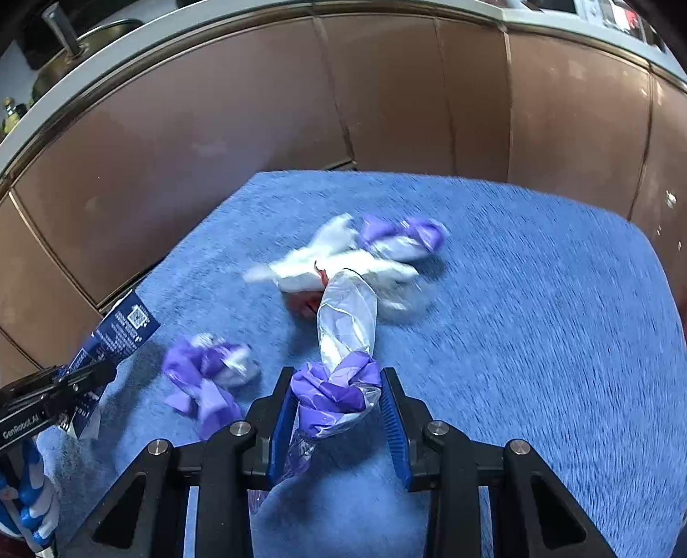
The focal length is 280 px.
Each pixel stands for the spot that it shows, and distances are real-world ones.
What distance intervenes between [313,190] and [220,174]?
182 mm

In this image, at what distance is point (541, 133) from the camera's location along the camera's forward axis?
591 millimetres

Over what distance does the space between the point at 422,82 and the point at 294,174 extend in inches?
14.85

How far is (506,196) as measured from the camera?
25.5 centimetres

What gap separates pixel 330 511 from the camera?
10.4cm

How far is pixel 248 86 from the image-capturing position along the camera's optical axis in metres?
0.343

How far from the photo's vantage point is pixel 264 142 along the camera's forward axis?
412 millimetres

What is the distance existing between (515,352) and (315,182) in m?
0.310

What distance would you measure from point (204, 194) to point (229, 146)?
0.089m

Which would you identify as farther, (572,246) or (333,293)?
(572,246)

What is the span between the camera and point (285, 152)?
17.41 inches

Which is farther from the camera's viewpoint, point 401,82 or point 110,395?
point 401,82

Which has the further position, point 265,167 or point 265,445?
point 265,167

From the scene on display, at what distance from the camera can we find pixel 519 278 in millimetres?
180

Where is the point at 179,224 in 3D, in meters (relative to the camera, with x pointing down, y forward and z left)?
(-0.097, 0.406, 0.273)

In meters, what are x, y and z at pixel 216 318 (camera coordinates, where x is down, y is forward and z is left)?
(0.032, 0.220, 0.108)

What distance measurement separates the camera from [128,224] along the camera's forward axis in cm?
35.0
